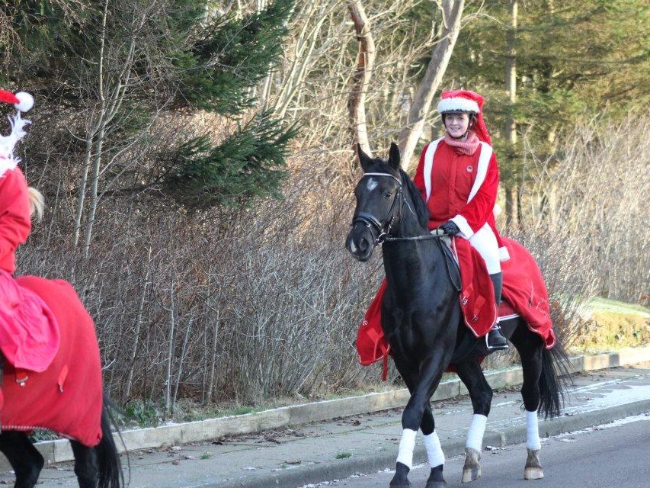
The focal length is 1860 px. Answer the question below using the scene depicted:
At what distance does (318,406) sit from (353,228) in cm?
634

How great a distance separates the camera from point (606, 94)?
2190 inches

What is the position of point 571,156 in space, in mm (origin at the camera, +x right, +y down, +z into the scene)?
(5389, -1910, 40740)

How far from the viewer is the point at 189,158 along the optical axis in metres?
19.6

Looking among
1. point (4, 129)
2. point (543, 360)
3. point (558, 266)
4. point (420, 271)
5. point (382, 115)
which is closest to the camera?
point (420, 271)

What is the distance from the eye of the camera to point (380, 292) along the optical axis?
544 inches

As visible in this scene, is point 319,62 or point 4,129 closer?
point 4,129

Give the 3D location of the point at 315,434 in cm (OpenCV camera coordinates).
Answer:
(-9, 177, 1736)

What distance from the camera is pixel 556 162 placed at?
5524 cm

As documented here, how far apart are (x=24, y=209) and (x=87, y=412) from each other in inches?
47.2

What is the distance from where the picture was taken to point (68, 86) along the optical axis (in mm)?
19035

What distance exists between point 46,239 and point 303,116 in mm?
17963

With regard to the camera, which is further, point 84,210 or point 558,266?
point 558,266

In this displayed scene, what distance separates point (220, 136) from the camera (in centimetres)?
2477

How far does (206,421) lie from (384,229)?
4.43 metres

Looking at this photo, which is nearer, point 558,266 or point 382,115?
point 558,266

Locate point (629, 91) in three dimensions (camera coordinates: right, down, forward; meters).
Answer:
(9.14, -4.57, 55.91)

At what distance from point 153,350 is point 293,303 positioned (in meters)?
2.25

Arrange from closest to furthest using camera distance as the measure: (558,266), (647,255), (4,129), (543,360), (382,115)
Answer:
(543,360) < (4,129) < (558,266) < (647,255) < (382,115)

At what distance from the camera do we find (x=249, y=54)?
65.3 feet

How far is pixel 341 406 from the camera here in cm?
1912

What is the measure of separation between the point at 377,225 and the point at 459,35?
140ft

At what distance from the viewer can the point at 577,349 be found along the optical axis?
28201 millimetres
